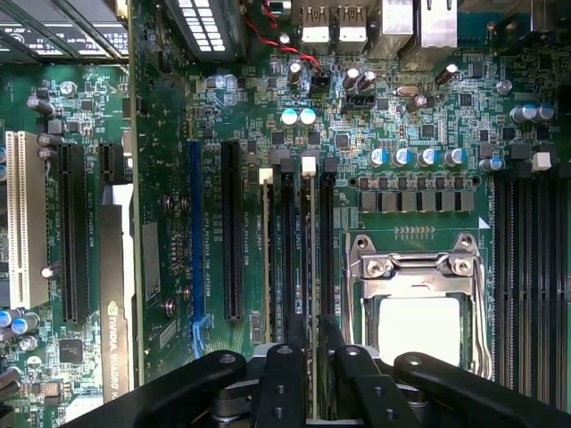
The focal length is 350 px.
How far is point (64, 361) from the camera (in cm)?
18.3
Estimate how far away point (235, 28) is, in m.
0.153
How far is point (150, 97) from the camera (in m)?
0.123
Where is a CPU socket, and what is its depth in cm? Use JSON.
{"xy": [420, 299], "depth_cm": 18.1}
